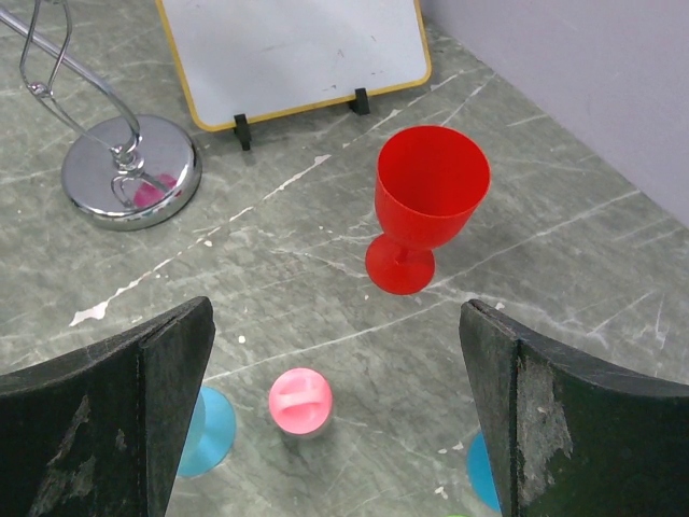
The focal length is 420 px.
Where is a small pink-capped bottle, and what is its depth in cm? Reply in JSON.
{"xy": [299, 397], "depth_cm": 26.8}
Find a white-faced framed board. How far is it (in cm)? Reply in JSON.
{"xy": [262, 59], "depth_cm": 48.2}
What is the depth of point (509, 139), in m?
0.54
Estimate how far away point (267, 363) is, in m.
0.41
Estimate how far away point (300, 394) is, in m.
0.27
